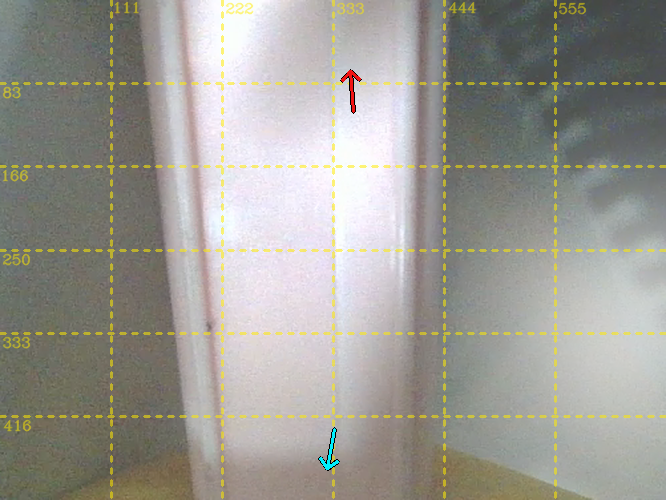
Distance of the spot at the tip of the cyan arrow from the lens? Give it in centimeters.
I'd say 5.8 cm.
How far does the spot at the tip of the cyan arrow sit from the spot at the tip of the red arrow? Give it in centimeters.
Best guess: 4.3 cm.
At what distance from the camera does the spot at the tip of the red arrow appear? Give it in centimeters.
5.2 cm or so.
